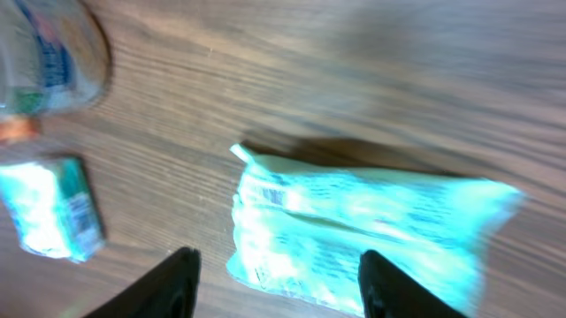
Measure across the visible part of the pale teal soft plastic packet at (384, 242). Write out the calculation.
True size ≈ 13.1 cm
Edges: (234, 221), (484, 256)
Size in pixels = √((484 - 234)² + (256 - 221)²) = 252 px
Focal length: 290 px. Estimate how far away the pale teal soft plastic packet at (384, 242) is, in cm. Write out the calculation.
Depth = focal length × true size / size in pixels = 290 × 13.1 / 252 = 15.1 cm
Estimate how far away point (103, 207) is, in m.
0.220
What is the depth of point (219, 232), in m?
0.192
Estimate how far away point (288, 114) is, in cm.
15.2
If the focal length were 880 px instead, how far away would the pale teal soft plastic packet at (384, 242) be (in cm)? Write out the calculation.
Depth = focal length × true size / size in pixels = 880 × 13.1 / 252 = 45.7 cm
